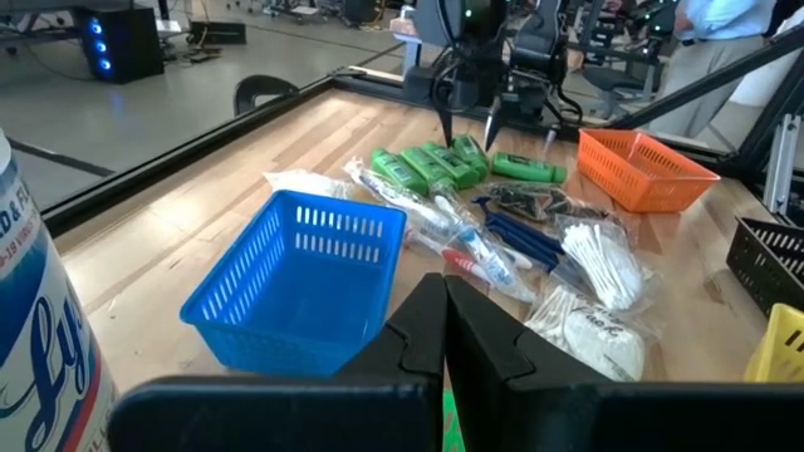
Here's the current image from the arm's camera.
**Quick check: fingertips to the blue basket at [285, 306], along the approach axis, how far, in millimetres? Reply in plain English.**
For the fingertips to be even with the blue basket at [285, 306], the arm must advance 174 millimetres.

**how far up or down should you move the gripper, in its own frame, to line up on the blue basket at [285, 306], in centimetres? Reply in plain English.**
The gripper's vertical error to the blue basket at [285, 306], expressed in its own frame, is 10.5 centimetres down.

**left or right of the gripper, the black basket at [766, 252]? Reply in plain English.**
With the gripper as reference, the black basket at [766, 252] sits to the right.

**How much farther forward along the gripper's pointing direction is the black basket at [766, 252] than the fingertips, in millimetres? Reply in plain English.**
The black basket at [766, 252] lies ahead of the gripper tips, along the gripper axis, by 245 millimetres.

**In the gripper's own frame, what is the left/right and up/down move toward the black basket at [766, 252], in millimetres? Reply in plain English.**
Aligning the claw with the black basket at [766, 252] in the tool frame takes 322 millimetres to the right and 91 millimetres down.

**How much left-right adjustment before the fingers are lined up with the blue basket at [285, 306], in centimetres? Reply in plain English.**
To be in line with the blue basket at [285, 306], the fingertips should slide 10.1 centimetres to the left.

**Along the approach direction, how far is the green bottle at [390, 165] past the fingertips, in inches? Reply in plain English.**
Moving straight along its axis, the tool tip reaches the level of the green bottle at [390, 165] after 14.9 inches.

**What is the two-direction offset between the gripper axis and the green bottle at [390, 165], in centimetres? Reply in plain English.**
The alignment correction needed for the green bottle at [390, 165] in the tool frame is 2.9 centimetres to the left and 3.6 centimetres down.

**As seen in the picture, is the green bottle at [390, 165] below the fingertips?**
No.

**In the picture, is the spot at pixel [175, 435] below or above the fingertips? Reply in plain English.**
The spot at pixel [175, 435] appears below the fingertips in the picture.

